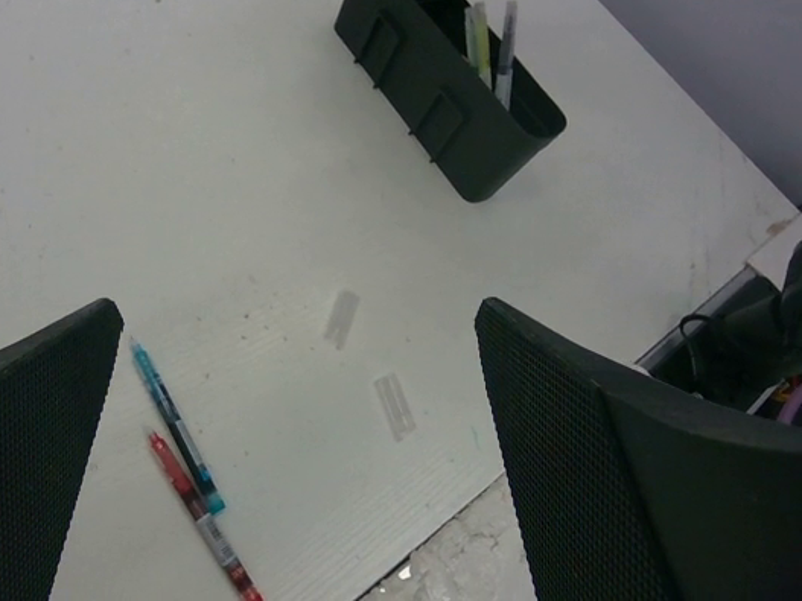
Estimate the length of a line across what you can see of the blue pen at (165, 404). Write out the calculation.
True span: about 12.1 cm
Opposite edges: (132, 338), (219, 511)
Span in pixels = sqrt((219 - 132)^2 + (511 - 338)^2) = 194 px
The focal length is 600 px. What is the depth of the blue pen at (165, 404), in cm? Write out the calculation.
Distance = focal length * true span / span in pixels = 600 * 12.1 / 194 = 37.4 cm
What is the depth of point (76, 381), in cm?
12.3
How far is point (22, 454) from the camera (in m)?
0.10
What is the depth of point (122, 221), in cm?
42.8
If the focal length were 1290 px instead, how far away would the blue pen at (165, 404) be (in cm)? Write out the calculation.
Distance = focal length * true span / span in pixels = 1290 * 12.1 / 194 = 80.5 cm
